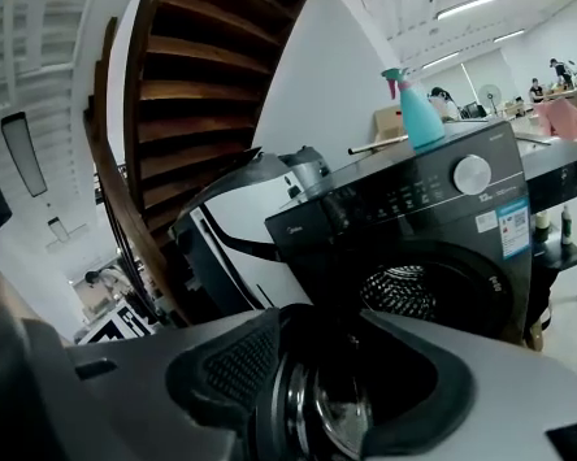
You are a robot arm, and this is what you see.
The point at <289, 118> sits 67.3 in from the camera.
The nearer to the camera, of the point at <278, 95> and the point at <289, 225>, is the point at <289, 225>.
The distance between the lens and the point at <445, 69> is 133.5 in.
The direct distance between the point at <451, 139> and the point at <278, 95> works out to 72.2 in.
